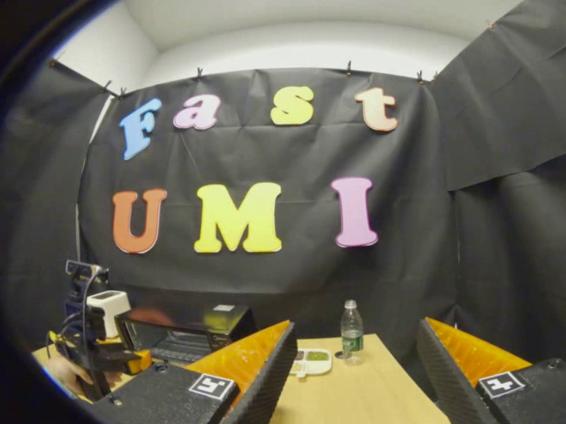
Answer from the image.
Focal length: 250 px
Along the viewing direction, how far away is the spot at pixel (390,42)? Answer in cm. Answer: 127.1 cm
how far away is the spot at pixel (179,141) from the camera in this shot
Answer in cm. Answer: 104.7 cm
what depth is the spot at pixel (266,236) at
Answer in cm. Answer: 96.2 cm
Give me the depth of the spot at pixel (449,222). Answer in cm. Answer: 88.1 cm
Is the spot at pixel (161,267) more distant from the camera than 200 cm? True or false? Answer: false
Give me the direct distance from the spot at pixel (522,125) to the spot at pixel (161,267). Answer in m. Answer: 1.436 m
